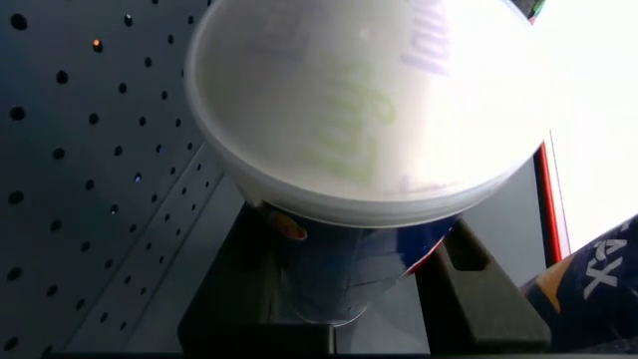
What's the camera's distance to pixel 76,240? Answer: 18.7 cm.
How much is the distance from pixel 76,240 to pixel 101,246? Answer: 1.8 cm.
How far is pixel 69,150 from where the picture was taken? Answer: 17.5 cm.
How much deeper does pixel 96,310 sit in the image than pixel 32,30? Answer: 6.0 cm.
